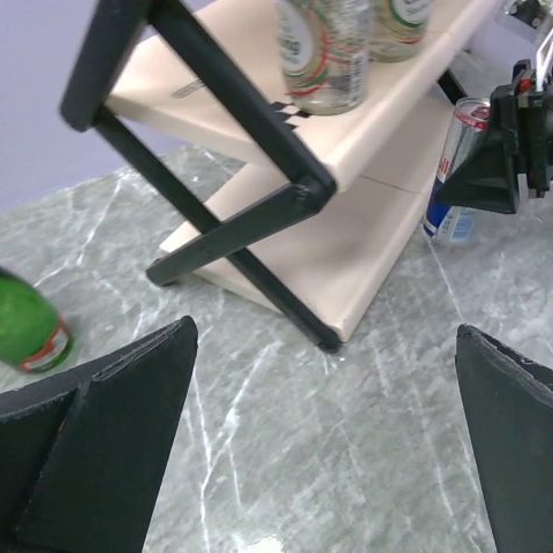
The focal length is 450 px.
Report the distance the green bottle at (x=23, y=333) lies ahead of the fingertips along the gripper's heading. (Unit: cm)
Estimated 13.7 cm.

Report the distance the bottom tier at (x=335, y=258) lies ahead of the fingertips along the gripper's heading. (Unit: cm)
Estimated 26.6 cm.

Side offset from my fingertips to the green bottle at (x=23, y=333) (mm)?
Roughly 288 mm to the left.

